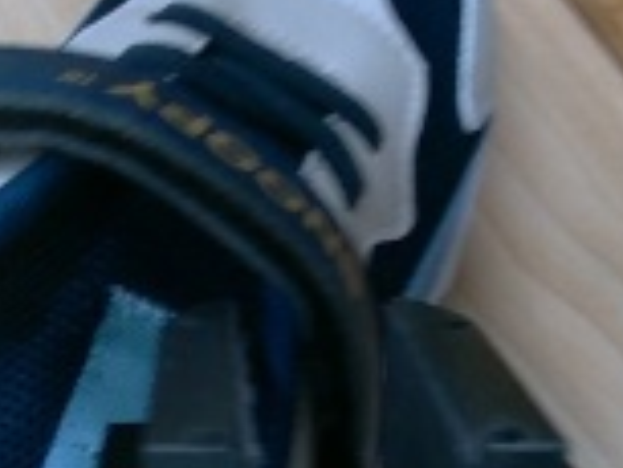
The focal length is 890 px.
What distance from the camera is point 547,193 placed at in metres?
0.22

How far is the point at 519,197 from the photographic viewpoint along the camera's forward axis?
215 millimetres

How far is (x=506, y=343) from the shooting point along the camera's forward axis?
0.673ft

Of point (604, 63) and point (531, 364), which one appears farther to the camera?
point (604, 63)

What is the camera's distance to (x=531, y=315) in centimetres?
20.8

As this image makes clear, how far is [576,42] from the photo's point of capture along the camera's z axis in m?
0.23

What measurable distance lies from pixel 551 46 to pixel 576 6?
0.042ft

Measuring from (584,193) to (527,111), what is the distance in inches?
0.94

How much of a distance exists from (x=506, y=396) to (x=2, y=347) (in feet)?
0.21

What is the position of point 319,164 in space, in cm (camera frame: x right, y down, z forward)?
(0.1, -0.9, 11.6)

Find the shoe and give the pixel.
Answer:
[193, 209]

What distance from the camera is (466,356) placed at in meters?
0.09

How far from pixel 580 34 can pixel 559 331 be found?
0.07 metres

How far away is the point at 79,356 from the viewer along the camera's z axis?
0.12 metres

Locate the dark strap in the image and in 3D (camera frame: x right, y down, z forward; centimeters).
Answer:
[156, 152], at (-1.6, -0.8, 9.2)

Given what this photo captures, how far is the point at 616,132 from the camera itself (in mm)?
224

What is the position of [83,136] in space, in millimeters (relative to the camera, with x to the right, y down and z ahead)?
(-24, -10, 92)
